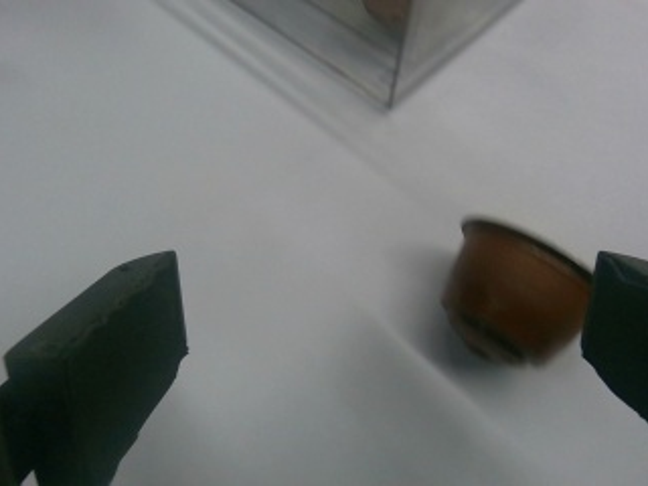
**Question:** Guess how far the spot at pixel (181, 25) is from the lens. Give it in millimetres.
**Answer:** 230 mm.

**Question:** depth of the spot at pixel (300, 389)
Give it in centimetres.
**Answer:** 14.8 cm.

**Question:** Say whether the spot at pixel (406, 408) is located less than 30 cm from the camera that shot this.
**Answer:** Yes.

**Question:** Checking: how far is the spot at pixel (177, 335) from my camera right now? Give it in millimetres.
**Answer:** 85 mm.

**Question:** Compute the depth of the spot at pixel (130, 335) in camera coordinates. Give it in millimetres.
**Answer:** 72 mm.

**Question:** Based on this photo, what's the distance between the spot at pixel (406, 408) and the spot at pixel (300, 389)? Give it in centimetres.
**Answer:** 3.6 cm.

